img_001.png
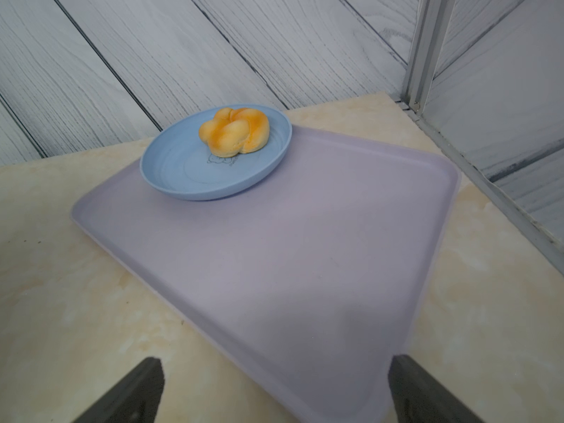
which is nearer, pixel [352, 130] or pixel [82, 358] pixel [82, 358]
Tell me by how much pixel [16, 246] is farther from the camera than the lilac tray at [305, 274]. 72 mm
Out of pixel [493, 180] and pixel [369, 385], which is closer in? pixel [369, 385]
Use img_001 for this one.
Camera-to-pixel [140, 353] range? 163 mm
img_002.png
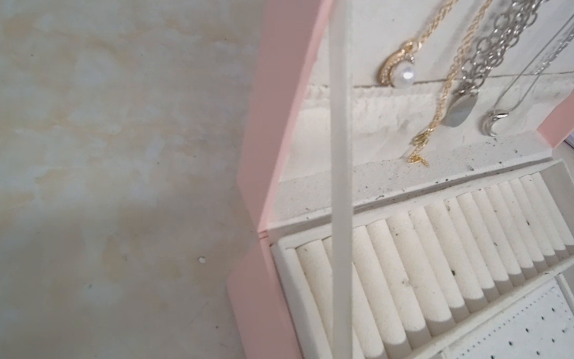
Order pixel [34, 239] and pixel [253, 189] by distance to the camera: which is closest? pixel [253, 189]
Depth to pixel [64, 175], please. 198 mm
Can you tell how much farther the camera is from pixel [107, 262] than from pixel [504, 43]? 48 mm
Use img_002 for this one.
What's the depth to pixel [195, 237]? 206 mm
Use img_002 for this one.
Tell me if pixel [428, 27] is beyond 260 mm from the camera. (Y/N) N
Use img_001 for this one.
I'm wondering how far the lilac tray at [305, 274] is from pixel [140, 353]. 133 mm
